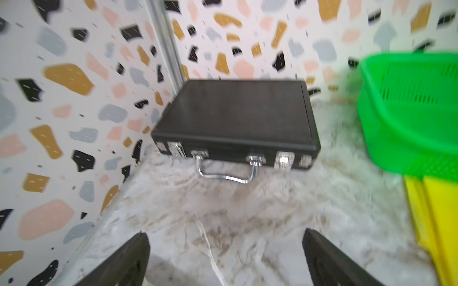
> Can you estimate how long the black case located at [232, 118] is, in metres?
I'd put the black case located at [232, 118] at 0.28 m.
